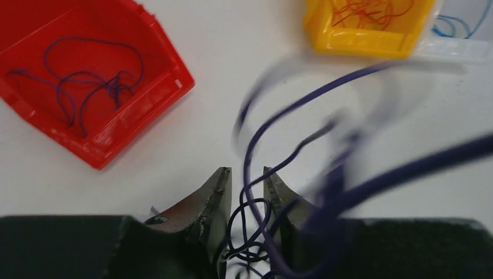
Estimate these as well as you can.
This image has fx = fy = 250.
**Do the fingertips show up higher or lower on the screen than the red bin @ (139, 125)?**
Lower

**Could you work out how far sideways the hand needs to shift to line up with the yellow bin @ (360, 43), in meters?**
Right by 0.127 meters

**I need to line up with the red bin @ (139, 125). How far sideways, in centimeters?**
Left by 9.6 centimeters

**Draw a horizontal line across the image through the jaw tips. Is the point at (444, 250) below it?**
Yes

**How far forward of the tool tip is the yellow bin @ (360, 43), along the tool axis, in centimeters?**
Roughly 18.8 centimeters

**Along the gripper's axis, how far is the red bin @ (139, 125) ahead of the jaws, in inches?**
Roughly 2.8 inches

